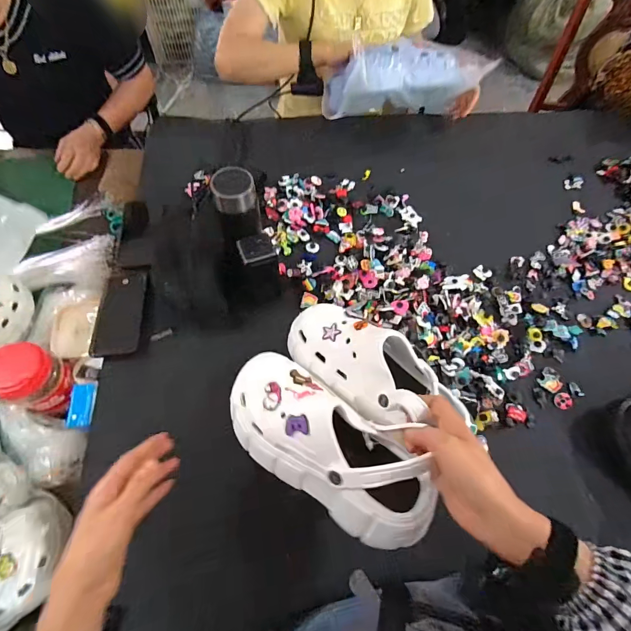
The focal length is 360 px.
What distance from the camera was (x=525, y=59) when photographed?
6.738 feet

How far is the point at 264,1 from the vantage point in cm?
74.7

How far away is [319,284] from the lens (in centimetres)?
66.3

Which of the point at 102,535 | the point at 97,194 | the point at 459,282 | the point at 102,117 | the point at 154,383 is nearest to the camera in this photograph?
the point at 102,535

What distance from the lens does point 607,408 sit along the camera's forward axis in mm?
532

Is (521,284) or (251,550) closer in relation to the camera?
(251,550)

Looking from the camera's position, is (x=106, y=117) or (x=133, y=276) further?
(x=106, y=117)

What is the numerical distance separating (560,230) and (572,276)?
12.3cm

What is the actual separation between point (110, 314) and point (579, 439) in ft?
2.57

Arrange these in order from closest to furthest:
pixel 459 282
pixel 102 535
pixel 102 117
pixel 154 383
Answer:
pixel 102 535
pixel 154 383
pixel 459 282
pixel 102 117

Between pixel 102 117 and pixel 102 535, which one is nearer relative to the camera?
pixel 102 535

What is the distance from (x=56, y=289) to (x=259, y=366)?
0.55 metres

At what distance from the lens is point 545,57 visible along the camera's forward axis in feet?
6.56

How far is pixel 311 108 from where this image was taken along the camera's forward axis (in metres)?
0.98

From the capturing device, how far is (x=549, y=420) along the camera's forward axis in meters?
0.56

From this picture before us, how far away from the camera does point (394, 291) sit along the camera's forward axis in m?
0.63

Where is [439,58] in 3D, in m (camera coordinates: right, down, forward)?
(0.240, -0.497, 0.689)

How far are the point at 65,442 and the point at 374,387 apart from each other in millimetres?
495

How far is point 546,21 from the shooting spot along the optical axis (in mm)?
1909

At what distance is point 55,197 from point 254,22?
644 millimetres

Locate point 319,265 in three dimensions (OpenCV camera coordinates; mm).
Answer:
(9, -95, 683)

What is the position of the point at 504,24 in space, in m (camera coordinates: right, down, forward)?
(1.080, -1.657, 2.022)

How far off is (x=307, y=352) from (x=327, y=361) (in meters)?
0.03
